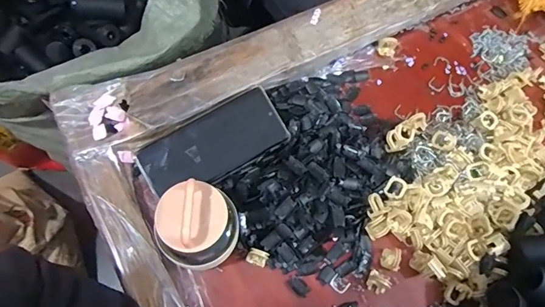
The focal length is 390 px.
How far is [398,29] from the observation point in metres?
0.516

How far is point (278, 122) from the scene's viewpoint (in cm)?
45.0

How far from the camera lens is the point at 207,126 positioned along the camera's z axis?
44.0cm

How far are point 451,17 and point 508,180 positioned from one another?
0.253 meters

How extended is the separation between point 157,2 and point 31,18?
8.74 inches

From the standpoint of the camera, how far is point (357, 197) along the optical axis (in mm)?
428

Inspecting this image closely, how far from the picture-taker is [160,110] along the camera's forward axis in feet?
1.455

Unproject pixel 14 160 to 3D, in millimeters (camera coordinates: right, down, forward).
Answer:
(-682, 18, 1022)

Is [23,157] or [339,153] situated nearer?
[339,153]

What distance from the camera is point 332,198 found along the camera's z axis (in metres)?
0.425

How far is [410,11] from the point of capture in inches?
20.00

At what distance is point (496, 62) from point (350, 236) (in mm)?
323

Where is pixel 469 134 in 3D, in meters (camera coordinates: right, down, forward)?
(0.244, -0.023, 0.479)

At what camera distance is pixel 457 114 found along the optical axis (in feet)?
1.638

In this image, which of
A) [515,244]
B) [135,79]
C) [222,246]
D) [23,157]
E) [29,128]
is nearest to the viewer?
[222,246]

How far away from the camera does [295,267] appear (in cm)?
41.9

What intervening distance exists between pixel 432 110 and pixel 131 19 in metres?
0.447

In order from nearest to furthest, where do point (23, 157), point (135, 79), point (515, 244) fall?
point (515, 244) → point (135, 79) → point (23, 157)

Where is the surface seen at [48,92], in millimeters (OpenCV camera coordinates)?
(-267, -72, 461)

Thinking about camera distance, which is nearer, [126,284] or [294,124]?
[126,284]

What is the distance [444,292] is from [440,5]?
366 millimetres

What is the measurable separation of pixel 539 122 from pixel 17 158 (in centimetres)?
113.9

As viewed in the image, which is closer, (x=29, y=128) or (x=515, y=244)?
(x=515, y=244)
